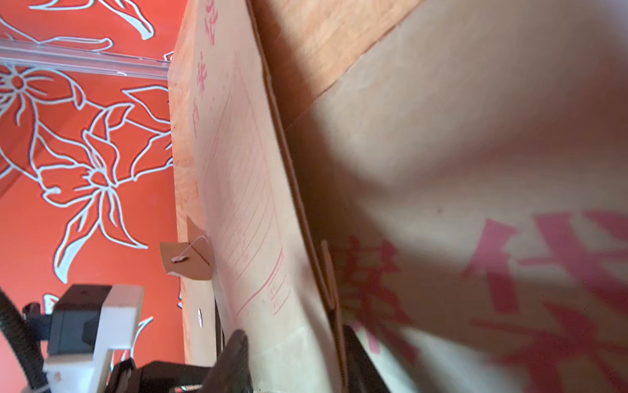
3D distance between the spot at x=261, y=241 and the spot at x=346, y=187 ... 6.3 centimetres
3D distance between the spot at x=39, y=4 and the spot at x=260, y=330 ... 57.9 centimetres
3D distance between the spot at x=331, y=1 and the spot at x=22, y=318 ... 23.3 centimetres
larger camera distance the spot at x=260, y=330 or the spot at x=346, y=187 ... The spot at x=260, y=330
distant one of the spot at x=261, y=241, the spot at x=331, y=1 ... The spot at x=261, y=241
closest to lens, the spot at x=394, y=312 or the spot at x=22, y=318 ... The spot at x=394, y=312
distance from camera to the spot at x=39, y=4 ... 39.0 centimetres
